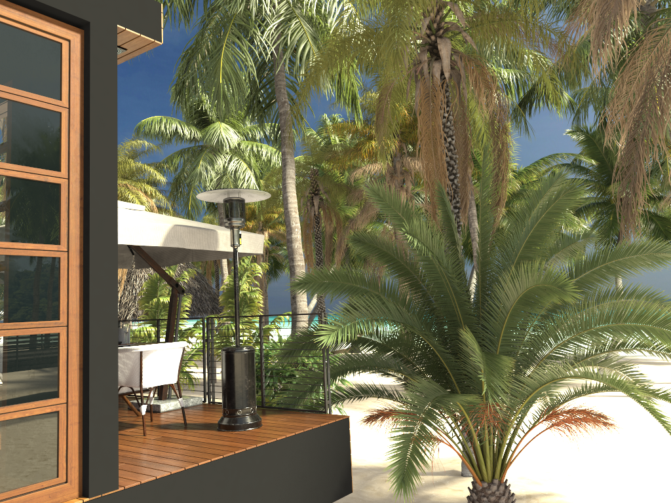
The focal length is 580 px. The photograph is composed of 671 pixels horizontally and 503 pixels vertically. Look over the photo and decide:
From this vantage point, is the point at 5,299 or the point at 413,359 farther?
the point at 413,359

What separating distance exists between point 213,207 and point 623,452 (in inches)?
1015

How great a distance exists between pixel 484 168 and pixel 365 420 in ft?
11.6

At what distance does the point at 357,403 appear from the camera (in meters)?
18.4

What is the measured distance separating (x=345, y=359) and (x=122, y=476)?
3243 millimetres

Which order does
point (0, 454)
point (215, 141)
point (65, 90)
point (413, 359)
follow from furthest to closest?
point (215, 141), point (413, 359), point (65, 90), point (0, 454)

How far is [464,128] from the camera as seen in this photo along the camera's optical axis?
10.7m

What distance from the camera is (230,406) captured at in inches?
203

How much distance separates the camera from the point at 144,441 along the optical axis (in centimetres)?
484

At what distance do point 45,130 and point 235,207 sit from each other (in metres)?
2.14

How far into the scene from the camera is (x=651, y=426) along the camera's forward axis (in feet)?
44.2

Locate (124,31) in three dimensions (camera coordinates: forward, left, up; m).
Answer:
(3.96, 1.44, 1.42)

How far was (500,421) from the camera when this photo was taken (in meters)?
6.78

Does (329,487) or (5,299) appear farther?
(329,487)

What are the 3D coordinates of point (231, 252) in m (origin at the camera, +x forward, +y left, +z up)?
(6.77, 1.21, -0.14)

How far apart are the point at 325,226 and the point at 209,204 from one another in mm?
11286

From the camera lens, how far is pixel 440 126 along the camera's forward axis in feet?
29.8

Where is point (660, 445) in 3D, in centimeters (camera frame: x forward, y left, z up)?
(1159, -648, -410)

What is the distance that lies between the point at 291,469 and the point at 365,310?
6.21ft

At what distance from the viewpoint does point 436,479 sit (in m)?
9.27

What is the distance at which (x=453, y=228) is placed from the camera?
7932mm

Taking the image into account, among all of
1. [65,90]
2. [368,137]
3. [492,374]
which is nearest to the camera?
[65,90]

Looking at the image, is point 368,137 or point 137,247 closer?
point 137,247
